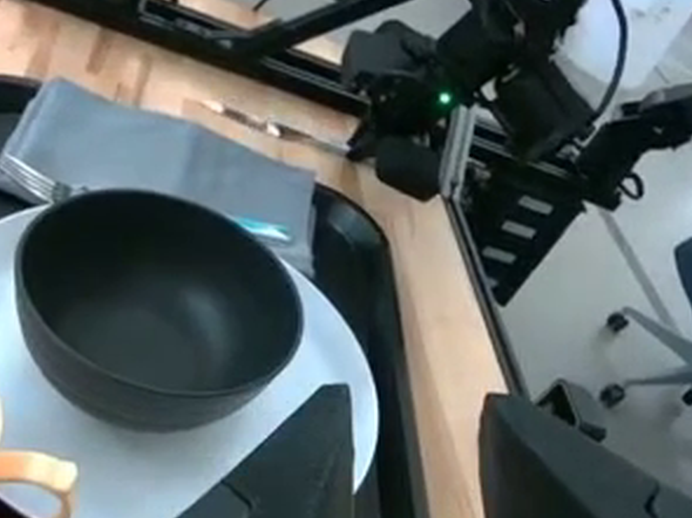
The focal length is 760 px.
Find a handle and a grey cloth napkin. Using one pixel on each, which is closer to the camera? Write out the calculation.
Handle: at (26, 467), depth ≈ 29.8 cm
Grey cloth napkin: at (95, 141), depth ≈ 56.6 cm
Compare the depths: 29.8 < 56.6
Closer to the camera: handle
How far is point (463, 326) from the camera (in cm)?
62.8
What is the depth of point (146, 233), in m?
0.450
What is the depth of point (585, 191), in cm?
95.7
